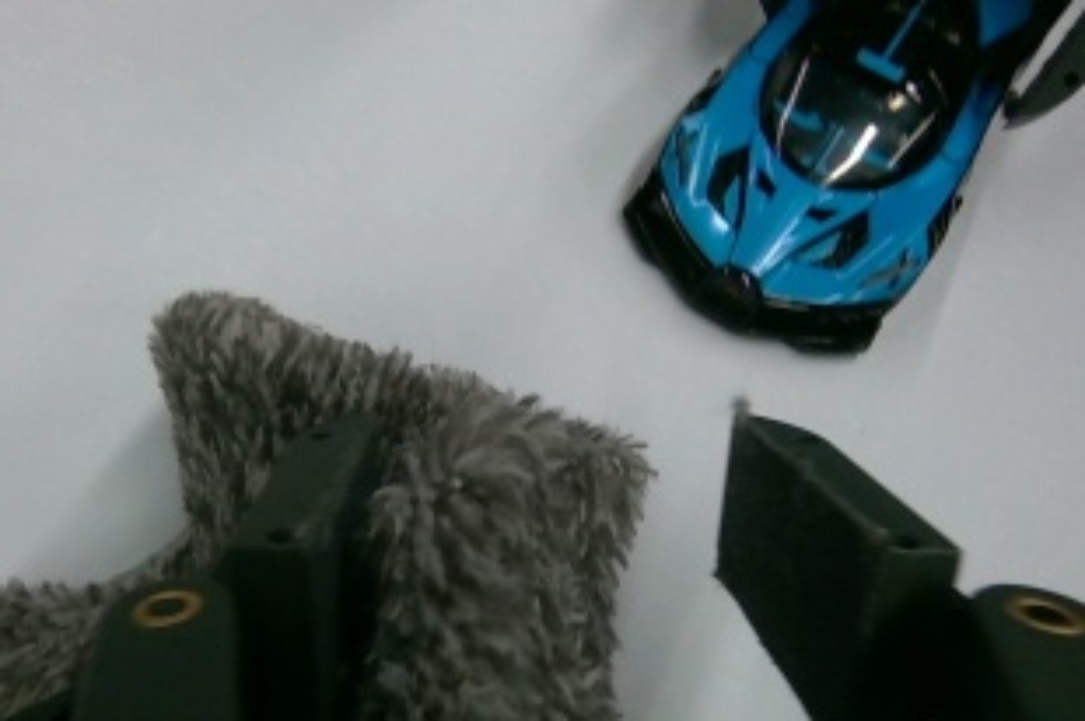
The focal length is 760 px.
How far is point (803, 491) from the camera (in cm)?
8.5
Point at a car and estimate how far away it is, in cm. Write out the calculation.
Position in the image: (792, 204)
Opposite edges: (726, 71), (954, 208)
Size in the image = sqrt((954 - 726)^2 + (208 - 71)^2) = 266 px
Physical size ≈ 6.4 cm
Distance = focal length * physical size / size in the image = 760 * 6.4 / 266 = 18.3 cm
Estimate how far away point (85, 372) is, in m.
0.160
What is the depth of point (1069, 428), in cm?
18.0
